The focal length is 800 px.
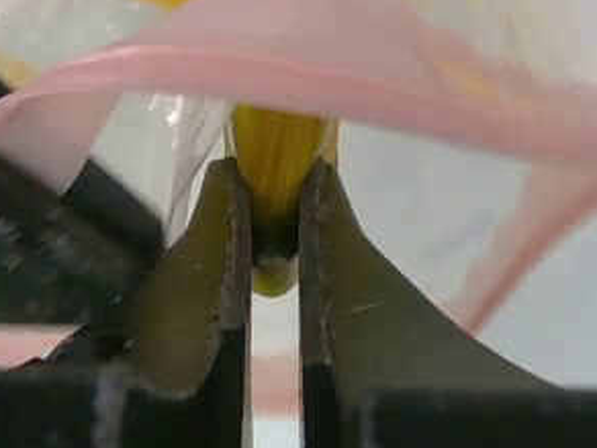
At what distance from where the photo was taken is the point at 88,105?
10.9cm

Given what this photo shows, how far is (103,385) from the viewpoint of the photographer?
0.04 m

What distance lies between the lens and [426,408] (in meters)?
0.04

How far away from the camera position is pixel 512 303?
0.28 meters

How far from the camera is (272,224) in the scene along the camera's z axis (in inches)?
5.04

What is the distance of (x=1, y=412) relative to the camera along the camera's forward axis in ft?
0.13

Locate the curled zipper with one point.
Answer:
(434,74)

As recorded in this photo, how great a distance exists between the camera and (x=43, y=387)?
41 mm

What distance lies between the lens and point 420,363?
0.255 feet
